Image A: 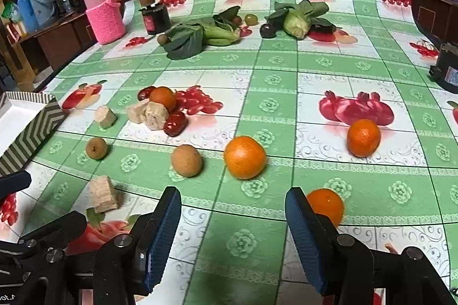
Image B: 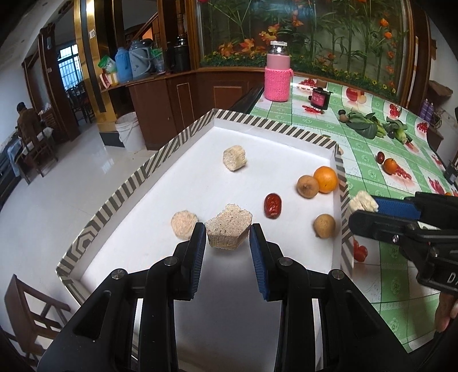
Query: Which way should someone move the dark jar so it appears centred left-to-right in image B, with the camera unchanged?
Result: left
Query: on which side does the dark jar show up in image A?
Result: left
